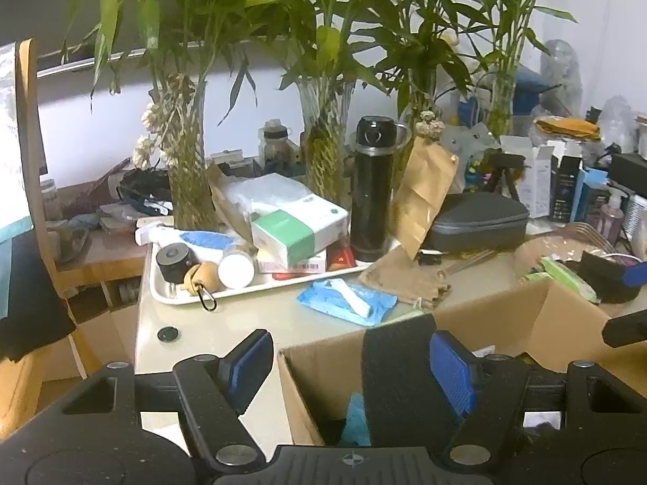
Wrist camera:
the green-and-white tissue box at <295, 232> maximum length	14.3 centimetres
the white tray at <165, 292> camera distance	56.6 centimetres
dist the green-and-white tissue box at <295, 232> to the black flask at <380, 137>	19.5 centimetres
the green-and-white tissue box at <295, 232> camera range	58.9 centimetres
